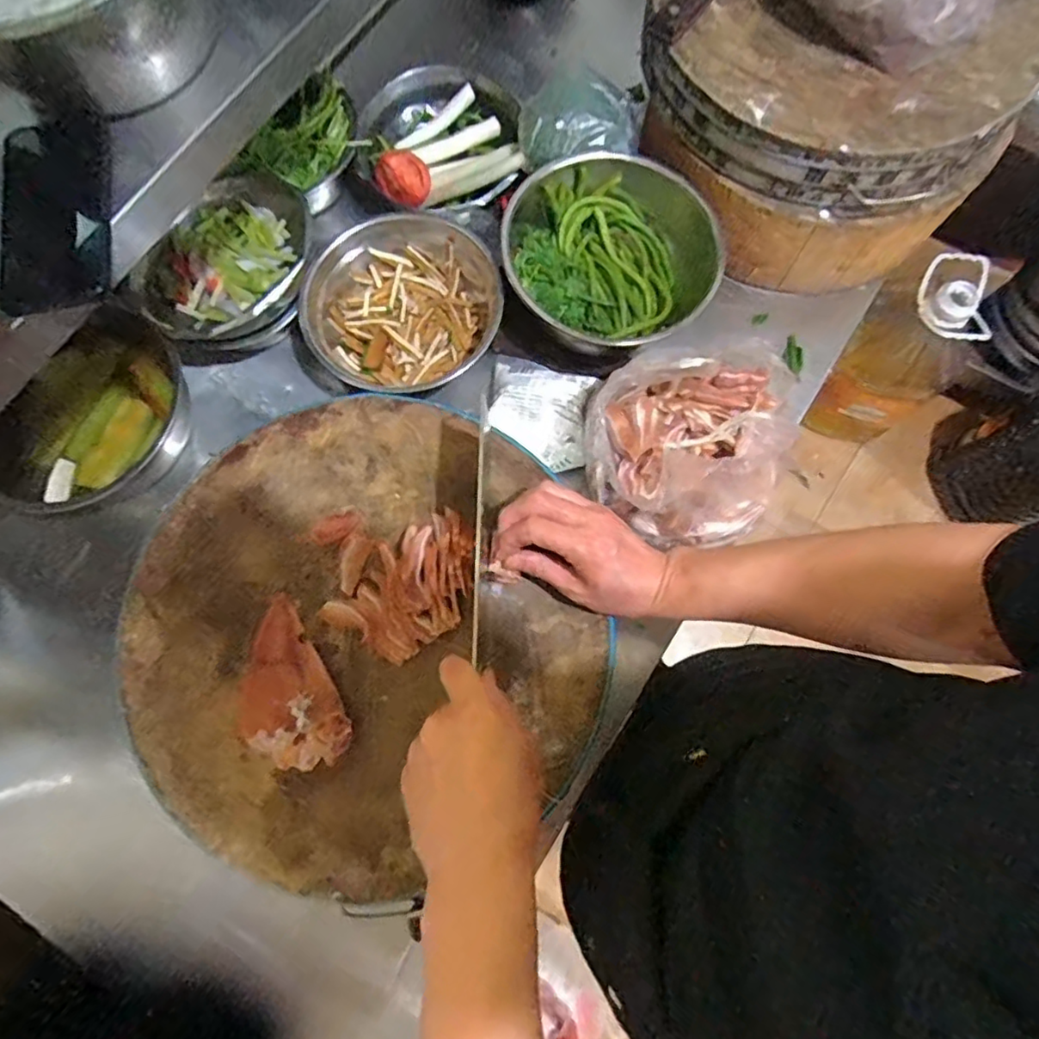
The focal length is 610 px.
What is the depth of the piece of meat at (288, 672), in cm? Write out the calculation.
Edge pixels: (262, 617), (334, 763)
True size ~ 13.2 cm
Size in the image = sqrt((334 - 262)**2 + (763 - 617)**2) = 163 px
Distance from the camera = focal length * true size / size in the image = 610 * 13.2 / 163 = 49.4 cm
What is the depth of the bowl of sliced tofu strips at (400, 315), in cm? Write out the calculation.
Edge pixels: (297, 303), (503, 303)
True size ~ 23.3 cm
Size in the image = 503 - 297 = 206 px
Distance from the camera = focal length * true size / size in the image = 610 * 23.3 / 206 = 69.0 cm
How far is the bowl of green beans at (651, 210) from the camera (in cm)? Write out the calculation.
Edge pixels: (500, 251), (723, 251)
True size ~ 25.1 cm
Size in the image = 723 - 500 = 223 px
Distance from the camera = focal length * true size / size in the image = 610 * 25.1 / 223 = 68.7 cm
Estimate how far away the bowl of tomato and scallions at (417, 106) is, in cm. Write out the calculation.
Edge pixels: (356, 133), (517, 133)
True size ~ 19.8 cm
Size in the image = 517 - 356 = 161 px
Distance from the camera = focal length * true size / size in the image = 610 * 19.8 / 161 = 75.0 cm
